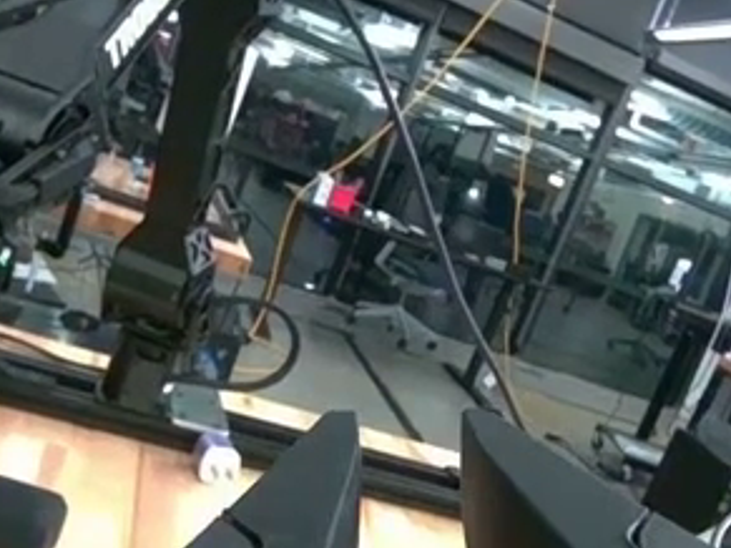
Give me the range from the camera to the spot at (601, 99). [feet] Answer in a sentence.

The spot at (601, 99) is at a depth of 15.6 feet.

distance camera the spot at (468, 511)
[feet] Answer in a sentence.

The camera is separated from the spot at (468, 511) by 0.3 feet.

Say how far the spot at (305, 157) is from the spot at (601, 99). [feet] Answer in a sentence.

As the crow flies, the spot at (305, 157) to the spot at (601, 99) is 5.8 feet.

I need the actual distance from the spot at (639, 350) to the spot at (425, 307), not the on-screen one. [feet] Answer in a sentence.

The 3D distance between the spot at (639, 350) and the spot at (425, 307) comes to 4.4 feet.

